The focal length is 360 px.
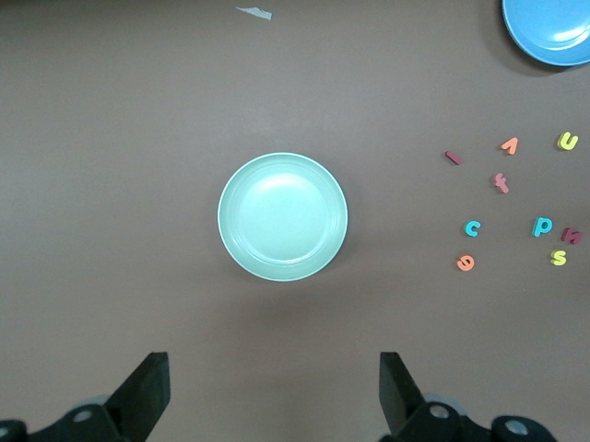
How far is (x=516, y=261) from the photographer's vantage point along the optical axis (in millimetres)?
579

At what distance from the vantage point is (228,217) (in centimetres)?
54.8

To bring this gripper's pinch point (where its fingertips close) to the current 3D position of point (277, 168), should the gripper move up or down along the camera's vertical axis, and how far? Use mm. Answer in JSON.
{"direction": "up", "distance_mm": 148}

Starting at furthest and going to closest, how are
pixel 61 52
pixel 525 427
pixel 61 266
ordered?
pixel 61 266 → pixel 61 52 → pixel 525 427

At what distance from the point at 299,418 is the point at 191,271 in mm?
314

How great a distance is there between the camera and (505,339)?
1.954 ft

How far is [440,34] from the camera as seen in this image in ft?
1.751

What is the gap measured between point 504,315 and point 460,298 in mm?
82

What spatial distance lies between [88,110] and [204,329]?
1.280 feet

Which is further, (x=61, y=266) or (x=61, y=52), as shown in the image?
(x=61, y=266)

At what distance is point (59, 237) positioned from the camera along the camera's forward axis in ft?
1.871

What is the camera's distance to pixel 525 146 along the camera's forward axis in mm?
555

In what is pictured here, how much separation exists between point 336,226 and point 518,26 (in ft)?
1.321

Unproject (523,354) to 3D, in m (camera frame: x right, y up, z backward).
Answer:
(0.381, -0.219, -0.599)

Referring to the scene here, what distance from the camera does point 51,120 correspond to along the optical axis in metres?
0.547

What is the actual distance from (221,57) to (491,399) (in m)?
0.716

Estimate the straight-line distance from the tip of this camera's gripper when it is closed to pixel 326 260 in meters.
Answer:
0.395

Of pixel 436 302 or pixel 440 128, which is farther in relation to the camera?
pixel 436 302

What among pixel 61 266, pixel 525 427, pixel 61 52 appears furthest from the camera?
pixel 61 266

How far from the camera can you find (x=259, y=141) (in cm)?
55.3

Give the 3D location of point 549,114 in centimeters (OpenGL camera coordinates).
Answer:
(39.1, 17.1, -54.9)

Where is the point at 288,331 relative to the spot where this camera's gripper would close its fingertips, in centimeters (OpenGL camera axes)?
(-0.6, -11.4, -42.7)

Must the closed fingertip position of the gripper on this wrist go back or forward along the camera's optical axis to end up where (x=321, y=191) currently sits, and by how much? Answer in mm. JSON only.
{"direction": "forward", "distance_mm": 388}

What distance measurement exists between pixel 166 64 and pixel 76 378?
537 millimetres

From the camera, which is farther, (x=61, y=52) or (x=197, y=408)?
(x=197, y=408)

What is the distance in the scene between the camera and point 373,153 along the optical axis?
0.556 metres

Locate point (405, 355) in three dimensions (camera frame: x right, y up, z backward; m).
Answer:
(0.180, -0.220, -0.598)
